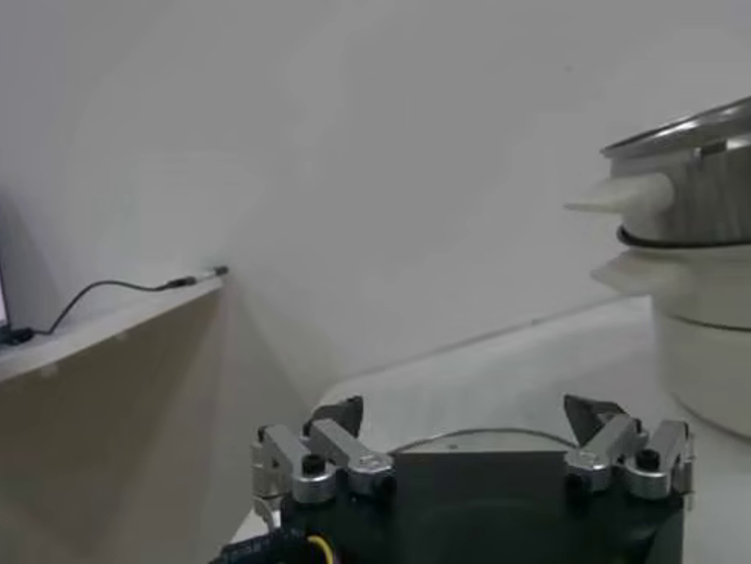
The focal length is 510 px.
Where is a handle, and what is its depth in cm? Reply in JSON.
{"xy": [633, 195], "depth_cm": 32.6}
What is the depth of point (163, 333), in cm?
79.3
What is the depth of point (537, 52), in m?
0.658
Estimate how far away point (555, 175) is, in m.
0.691
